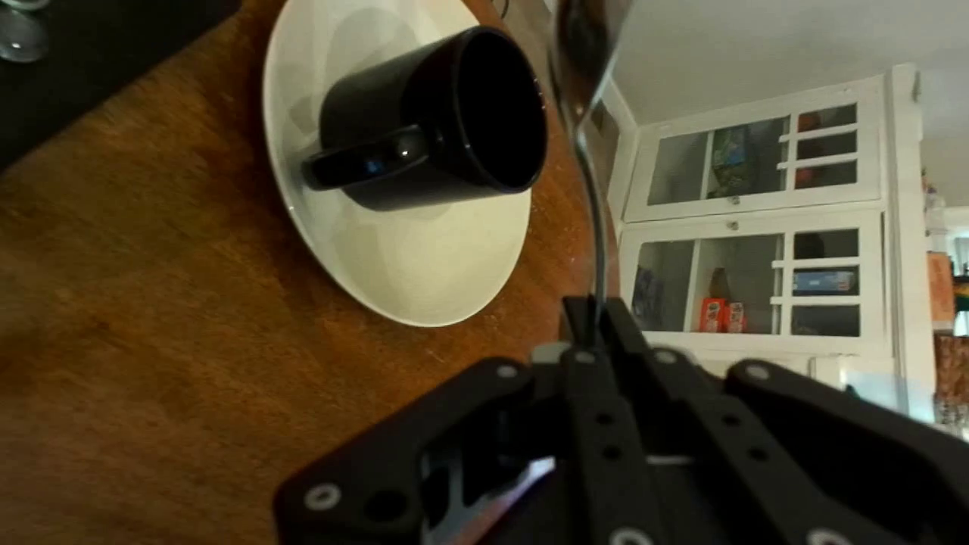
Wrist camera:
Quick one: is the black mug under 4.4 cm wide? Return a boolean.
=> false
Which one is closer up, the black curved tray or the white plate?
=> black curved tray
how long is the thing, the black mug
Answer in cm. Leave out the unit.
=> 12.3
